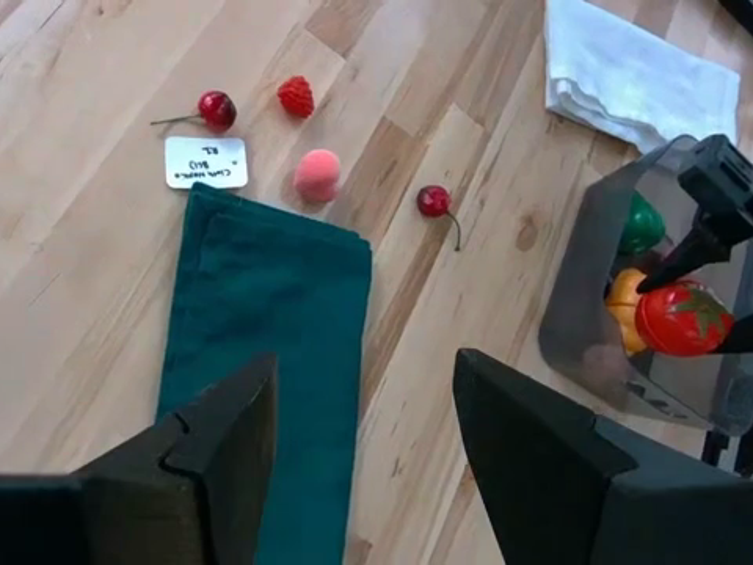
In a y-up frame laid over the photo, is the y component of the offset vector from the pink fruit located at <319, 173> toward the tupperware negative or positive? Negative.
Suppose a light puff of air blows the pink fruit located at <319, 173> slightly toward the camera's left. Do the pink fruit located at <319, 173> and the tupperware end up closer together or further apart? Further apart.
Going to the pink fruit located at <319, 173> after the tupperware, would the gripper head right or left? Left.
